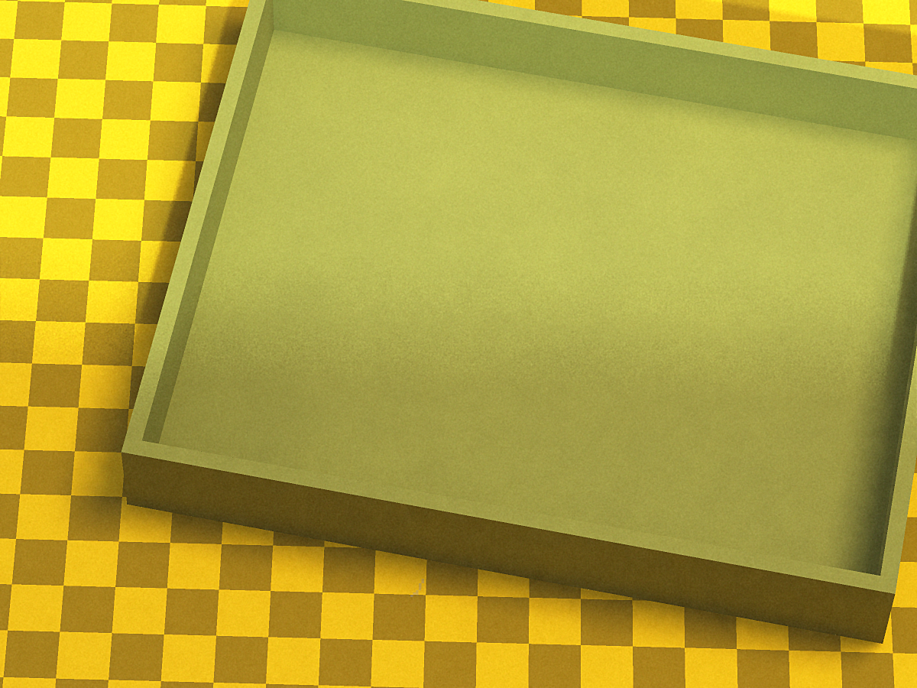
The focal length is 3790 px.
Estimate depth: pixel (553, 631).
912 millimetres
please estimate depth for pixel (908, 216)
973 millimetres
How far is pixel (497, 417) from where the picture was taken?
940 millimetres
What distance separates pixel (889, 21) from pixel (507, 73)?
104 millimetres
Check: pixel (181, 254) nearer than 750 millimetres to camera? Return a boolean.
false
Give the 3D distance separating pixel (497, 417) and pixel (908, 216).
122 millimetres
